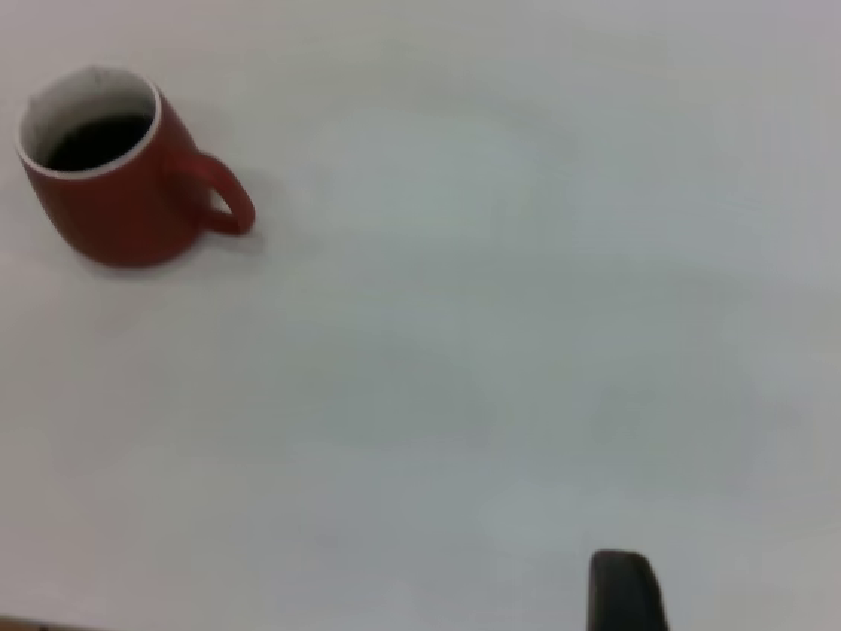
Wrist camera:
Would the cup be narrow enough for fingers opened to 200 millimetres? Yes.
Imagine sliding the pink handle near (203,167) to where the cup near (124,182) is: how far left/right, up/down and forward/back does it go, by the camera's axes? 39 millimetres to the left, 12 millimetres down, 15 millimetres back.
